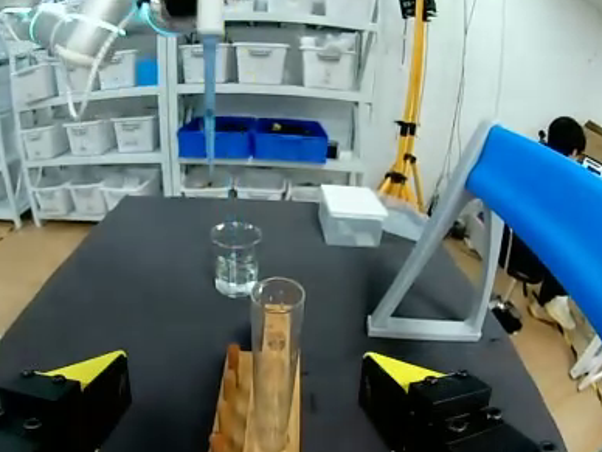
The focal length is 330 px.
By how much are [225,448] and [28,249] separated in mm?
2269

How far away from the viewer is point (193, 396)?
0.28m

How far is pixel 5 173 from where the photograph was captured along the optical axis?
5.463 ft

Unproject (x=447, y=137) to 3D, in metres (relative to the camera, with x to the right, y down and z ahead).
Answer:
(1.171, -0.691, 2.337)

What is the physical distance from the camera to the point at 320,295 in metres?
0.45

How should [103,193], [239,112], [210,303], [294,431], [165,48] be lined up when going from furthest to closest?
[239,112], [103,193], [165,48], [210,303], [294,431]

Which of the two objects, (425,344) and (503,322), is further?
(503,322)

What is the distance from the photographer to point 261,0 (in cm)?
158.2

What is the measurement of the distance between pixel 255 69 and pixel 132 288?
1.54 m

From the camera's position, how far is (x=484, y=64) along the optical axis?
2.12 m

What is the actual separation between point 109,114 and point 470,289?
246.7 centimetres

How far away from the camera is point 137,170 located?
2.10 metres

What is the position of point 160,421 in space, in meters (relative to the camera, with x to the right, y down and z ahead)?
(-0.124, 0.182, 0.244)

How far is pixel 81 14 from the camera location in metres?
0.36

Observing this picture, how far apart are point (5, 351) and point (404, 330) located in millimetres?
502

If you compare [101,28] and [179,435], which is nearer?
[179,435]

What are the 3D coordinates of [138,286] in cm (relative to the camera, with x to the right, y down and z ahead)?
(-22.7, 8.5, 41.6)

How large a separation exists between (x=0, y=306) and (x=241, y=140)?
1650 millimetres

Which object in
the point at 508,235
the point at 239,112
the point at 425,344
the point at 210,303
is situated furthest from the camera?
the point at 239,112

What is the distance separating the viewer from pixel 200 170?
2.08 metres

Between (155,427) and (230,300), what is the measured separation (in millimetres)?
204

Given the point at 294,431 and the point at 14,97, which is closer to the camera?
the point at 294,431

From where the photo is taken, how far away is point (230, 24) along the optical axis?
1.77 metres
